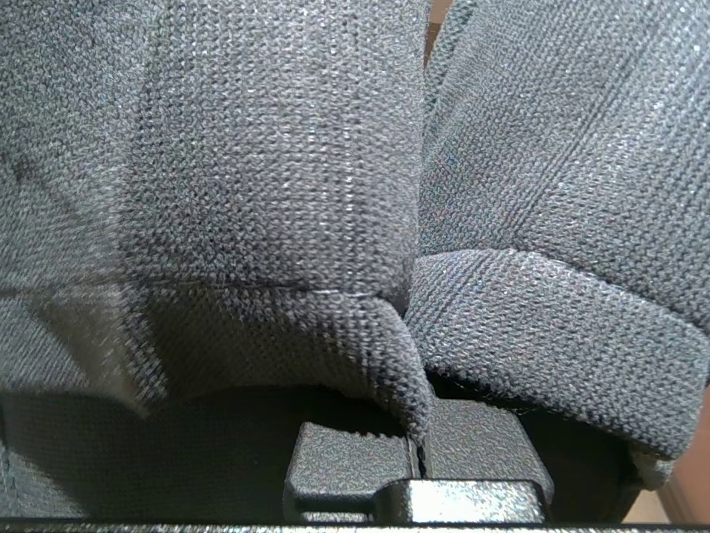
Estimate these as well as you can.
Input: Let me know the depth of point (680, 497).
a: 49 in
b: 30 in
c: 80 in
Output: b
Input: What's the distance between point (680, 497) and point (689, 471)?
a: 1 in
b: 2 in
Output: b
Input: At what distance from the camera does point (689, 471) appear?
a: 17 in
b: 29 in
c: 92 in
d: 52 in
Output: b
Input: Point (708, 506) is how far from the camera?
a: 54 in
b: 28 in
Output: b
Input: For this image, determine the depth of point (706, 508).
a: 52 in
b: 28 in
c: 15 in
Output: b
